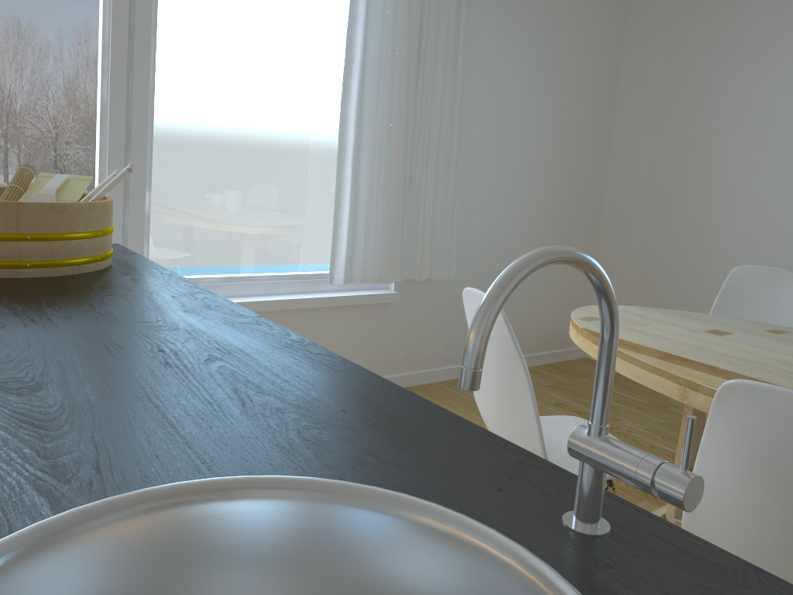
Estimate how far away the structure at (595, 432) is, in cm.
44.6
